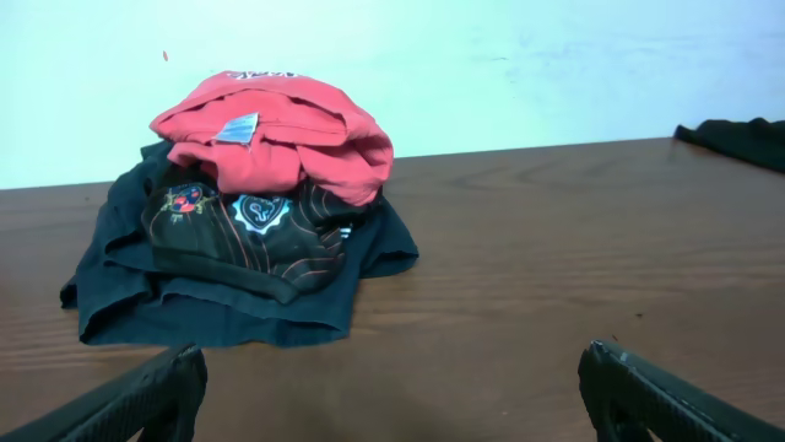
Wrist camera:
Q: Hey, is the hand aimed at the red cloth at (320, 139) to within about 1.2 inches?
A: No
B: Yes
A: A
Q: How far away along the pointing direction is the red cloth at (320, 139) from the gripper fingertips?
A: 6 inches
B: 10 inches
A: B
